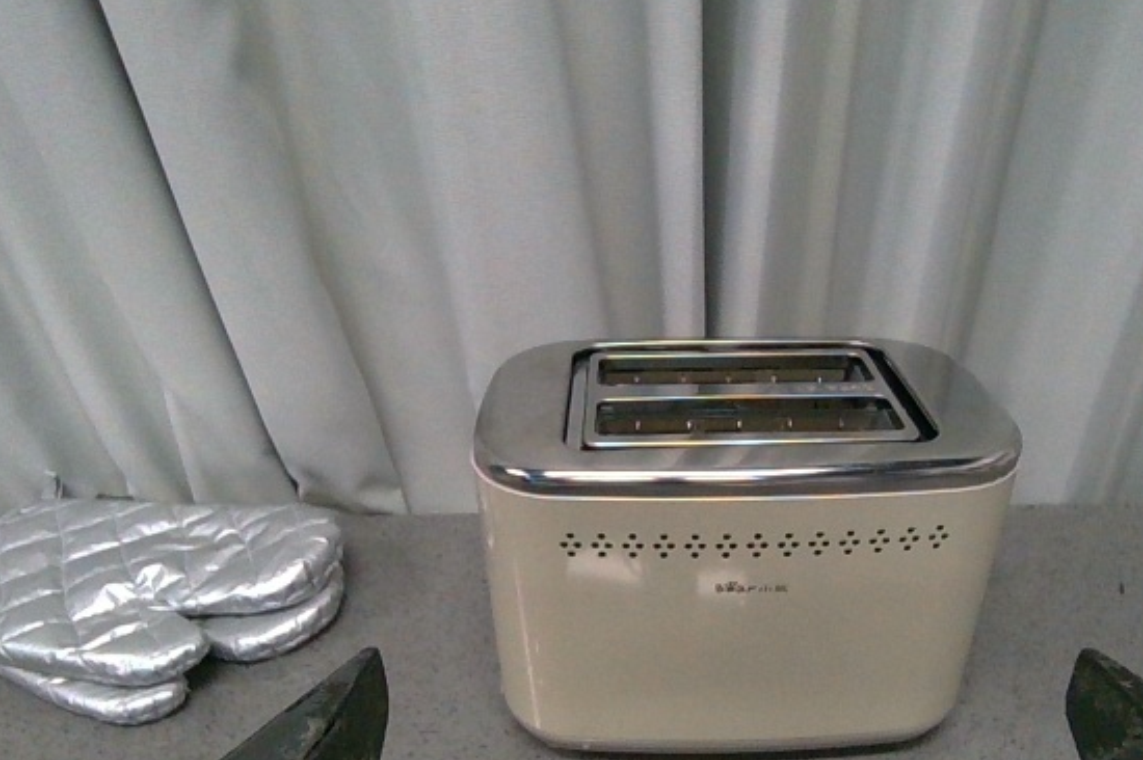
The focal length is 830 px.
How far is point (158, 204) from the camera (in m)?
0.507
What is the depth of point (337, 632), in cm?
52.8
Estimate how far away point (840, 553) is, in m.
0.360
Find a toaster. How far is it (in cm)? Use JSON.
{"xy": [747, 540], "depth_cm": 35.3}
